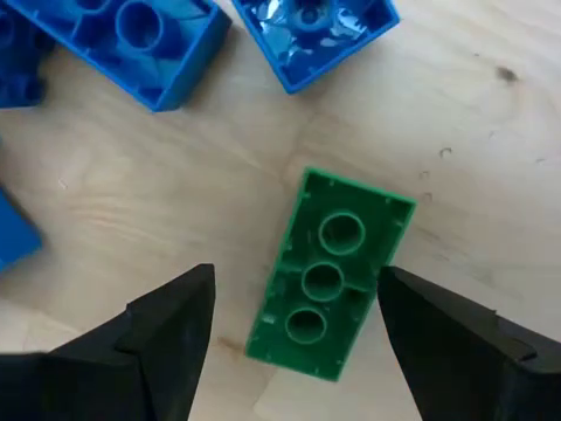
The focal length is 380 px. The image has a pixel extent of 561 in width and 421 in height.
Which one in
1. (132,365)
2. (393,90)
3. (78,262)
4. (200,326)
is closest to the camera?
(132,365)

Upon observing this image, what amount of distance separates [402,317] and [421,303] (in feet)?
0.034

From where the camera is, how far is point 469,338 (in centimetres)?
7.0

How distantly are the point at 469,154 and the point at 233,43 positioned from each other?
8.1cm

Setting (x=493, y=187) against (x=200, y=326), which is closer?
(x=200, y=326)

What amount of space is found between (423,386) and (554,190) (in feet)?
0.260

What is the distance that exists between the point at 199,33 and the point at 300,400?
0.136 meters

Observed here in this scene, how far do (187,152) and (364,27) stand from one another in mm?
66

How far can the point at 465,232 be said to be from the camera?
0.127 meters

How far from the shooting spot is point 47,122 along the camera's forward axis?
12.8cm

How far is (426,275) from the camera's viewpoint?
13.2cm

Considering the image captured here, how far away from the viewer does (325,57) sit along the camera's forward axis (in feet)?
0.324

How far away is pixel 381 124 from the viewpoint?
0.120 m

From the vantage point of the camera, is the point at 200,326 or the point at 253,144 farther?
the point at 253,144

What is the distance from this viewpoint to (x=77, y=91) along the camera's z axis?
0.125 m

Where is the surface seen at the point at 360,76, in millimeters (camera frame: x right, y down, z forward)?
(24, -41, 117)

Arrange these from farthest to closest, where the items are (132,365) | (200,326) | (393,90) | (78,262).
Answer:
(78,262)
(393,90)
(200,326)
(132,365)

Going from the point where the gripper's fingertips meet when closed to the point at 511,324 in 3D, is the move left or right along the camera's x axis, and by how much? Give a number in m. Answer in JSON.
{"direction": "right", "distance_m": 0.037}

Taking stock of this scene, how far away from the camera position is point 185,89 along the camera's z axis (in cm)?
10.8

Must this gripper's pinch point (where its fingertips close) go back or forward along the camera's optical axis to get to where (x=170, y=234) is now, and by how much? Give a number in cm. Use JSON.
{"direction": "forward", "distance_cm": 2.7}

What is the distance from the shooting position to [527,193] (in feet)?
0.400

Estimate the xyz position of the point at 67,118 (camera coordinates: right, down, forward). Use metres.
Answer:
(-0.073, -0.031, 0.127)

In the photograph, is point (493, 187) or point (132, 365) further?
point (493, 187)

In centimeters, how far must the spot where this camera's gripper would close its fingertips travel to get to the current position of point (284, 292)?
1.0

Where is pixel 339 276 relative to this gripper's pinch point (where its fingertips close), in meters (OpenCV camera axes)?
(0.011, 0.000, 0.002)

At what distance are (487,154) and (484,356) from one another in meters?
0.075

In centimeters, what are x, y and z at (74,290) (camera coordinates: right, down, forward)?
(-8.1, 3.2, 14.6)
